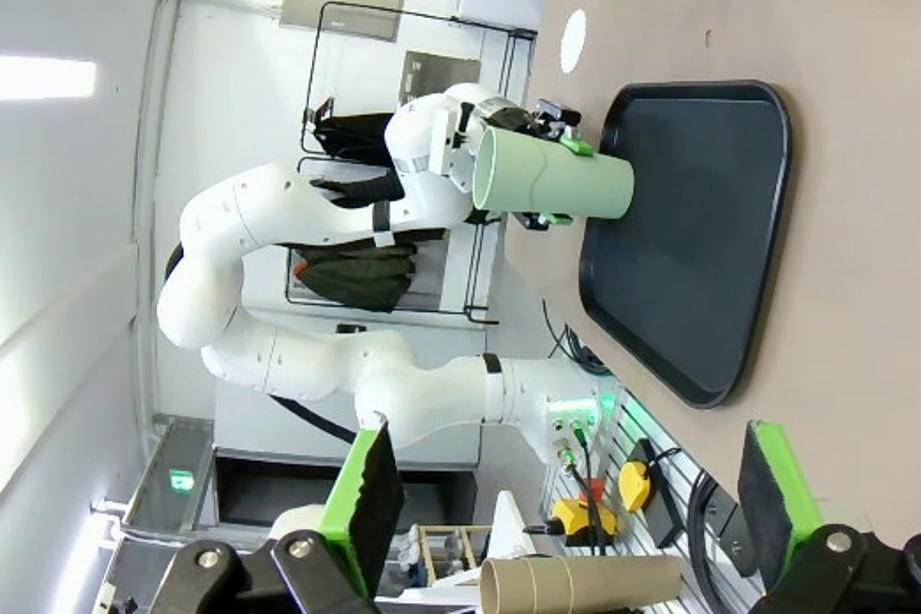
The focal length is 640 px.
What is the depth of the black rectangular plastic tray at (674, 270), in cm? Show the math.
True size: about 26.5 cm
Opposite edges: (657, 375), (707, 83)
Size in the image = sqrt((707 - 657)^2 + (375 - 83)^2) = 296 px
Distance = focal length * true size / size in the image = 640 * 26.5 / 296 = 57.3 cm
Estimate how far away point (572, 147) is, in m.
0.665
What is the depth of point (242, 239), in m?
0.782
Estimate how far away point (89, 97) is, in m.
2.727
